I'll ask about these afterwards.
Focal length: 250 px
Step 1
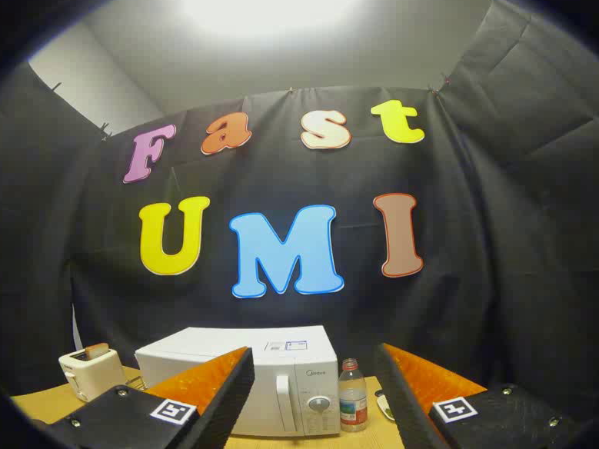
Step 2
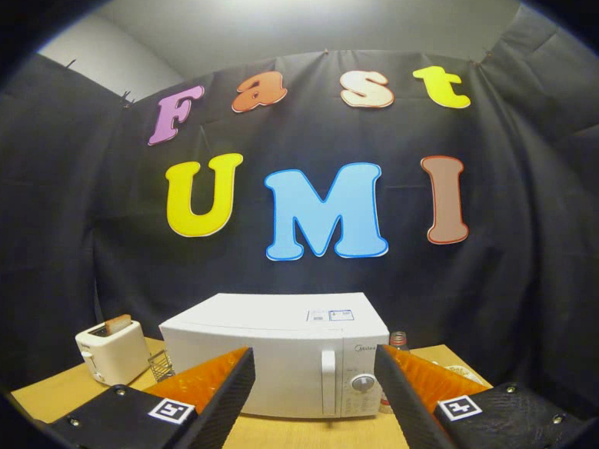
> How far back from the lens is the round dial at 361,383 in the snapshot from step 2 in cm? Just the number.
31.4
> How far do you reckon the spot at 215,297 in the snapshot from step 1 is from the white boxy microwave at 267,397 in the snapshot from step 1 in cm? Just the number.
48.3
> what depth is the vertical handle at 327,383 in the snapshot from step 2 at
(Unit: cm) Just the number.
31.0
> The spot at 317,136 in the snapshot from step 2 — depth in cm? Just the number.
78.4
